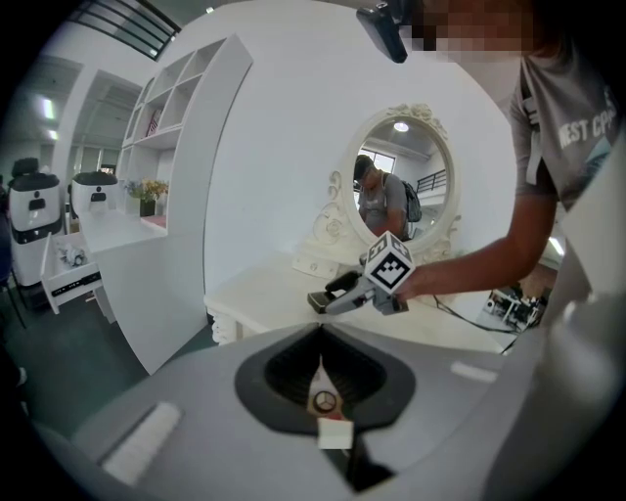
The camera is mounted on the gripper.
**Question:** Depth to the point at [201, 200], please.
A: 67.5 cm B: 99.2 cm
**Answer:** A

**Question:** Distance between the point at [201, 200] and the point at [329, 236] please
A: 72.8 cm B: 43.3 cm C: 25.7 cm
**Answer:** A

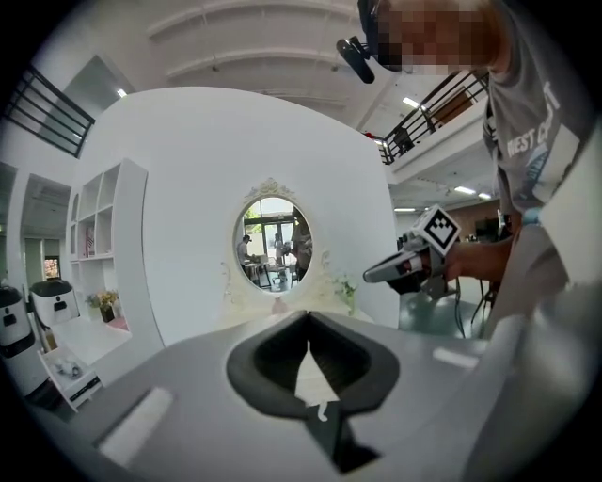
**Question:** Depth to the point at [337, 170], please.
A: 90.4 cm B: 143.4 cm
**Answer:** A

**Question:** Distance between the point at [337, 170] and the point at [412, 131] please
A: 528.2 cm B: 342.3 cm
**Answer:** B

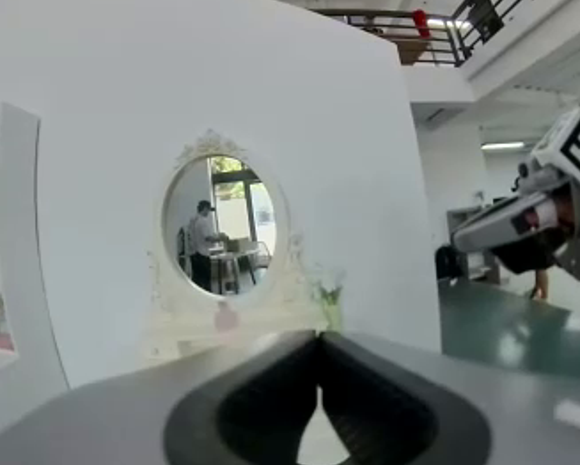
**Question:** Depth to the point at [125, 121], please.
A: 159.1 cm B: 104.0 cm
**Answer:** B

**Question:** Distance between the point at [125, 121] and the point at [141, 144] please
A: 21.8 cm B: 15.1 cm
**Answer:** B

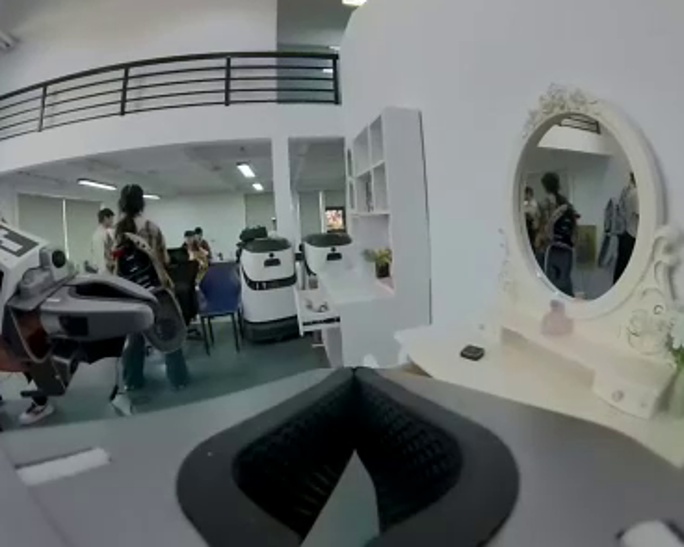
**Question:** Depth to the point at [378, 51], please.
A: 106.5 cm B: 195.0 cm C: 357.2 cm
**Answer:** B

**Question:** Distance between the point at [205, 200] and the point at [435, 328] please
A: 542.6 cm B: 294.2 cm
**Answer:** A

